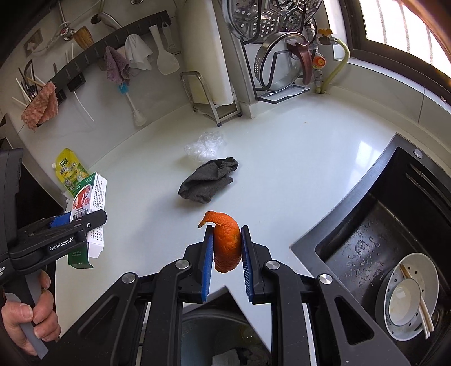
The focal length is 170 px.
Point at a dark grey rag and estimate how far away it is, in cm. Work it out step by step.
Position in the image: (210, 180)
Edge pixels: (186, 199), (234, 158)
Size in pixels = sqrt((234 - 186)**2 + (199 - 158)**2) = 63 px
Physical size ~ 11.3 cm
Distance = focal length * physical size / size in pixels = 170 * 11.3 / 63 = 30.5 cm
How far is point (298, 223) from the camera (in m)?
0.23
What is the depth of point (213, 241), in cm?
10.6
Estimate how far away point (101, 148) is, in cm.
51.5
